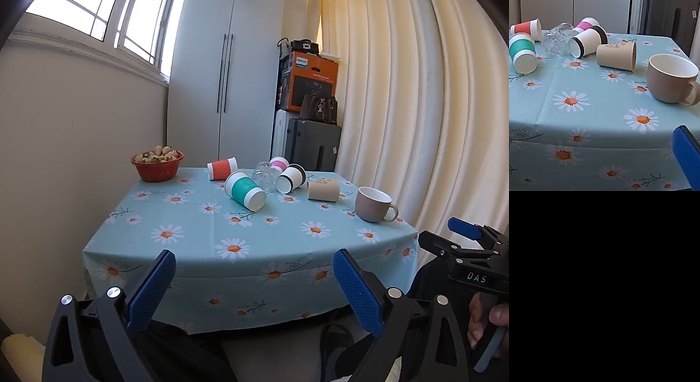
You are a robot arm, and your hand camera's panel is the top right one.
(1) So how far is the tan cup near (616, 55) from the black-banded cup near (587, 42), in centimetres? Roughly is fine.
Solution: 10 centimetres
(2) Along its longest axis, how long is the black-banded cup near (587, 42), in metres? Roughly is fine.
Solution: 0.11 metres
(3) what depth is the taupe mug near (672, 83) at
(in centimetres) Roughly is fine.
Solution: 34 centimetres
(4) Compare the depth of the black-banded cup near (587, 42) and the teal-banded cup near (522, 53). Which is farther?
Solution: the black-banded cup
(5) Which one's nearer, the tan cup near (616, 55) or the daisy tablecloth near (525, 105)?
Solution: the daisy tablecloth
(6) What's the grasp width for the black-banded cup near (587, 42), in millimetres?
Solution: 65 millimetres
